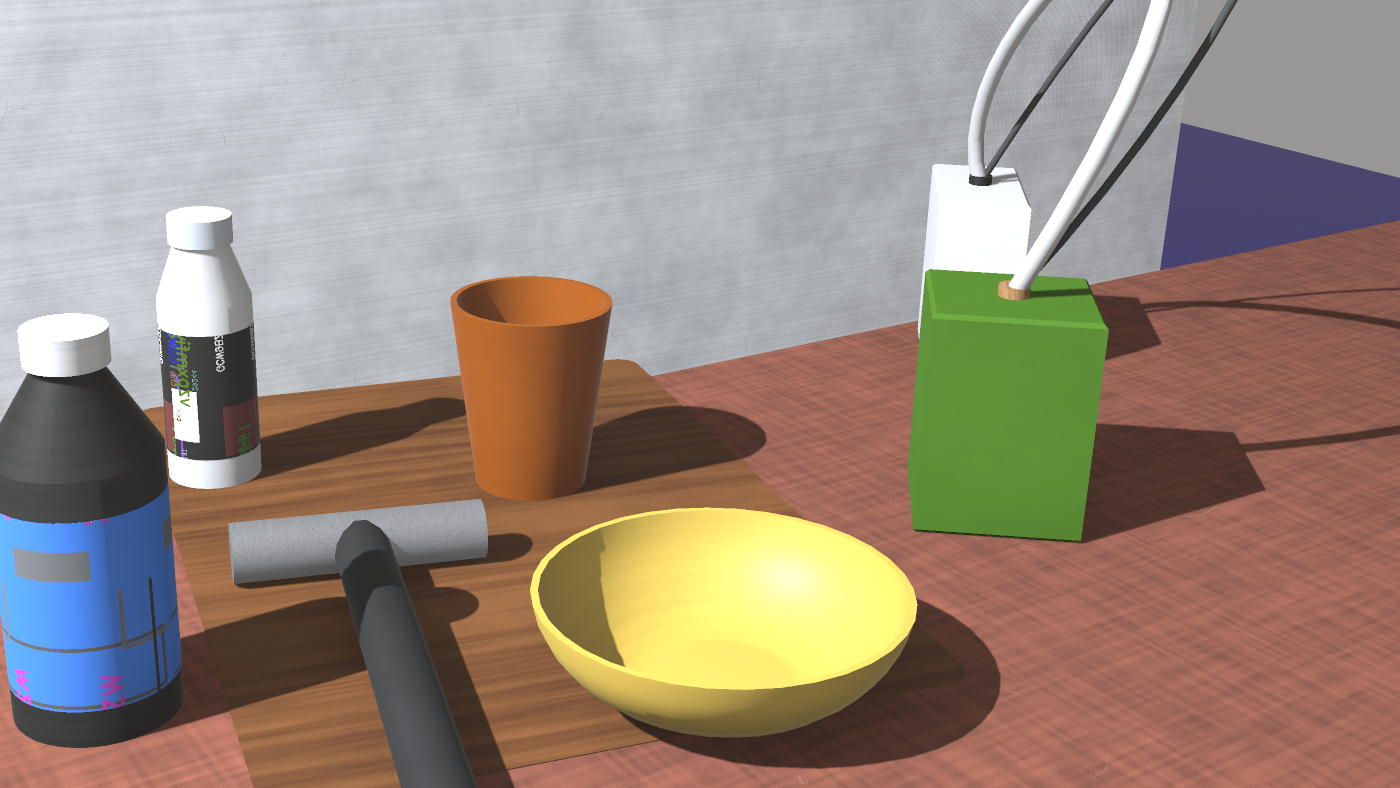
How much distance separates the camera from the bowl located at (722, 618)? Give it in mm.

729

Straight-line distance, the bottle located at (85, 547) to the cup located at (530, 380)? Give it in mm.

256

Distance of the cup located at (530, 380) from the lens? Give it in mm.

815

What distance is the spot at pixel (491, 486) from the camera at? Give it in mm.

849

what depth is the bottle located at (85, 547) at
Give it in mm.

606

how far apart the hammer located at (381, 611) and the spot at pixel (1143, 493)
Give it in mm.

407

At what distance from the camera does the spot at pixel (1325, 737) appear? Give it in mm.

674

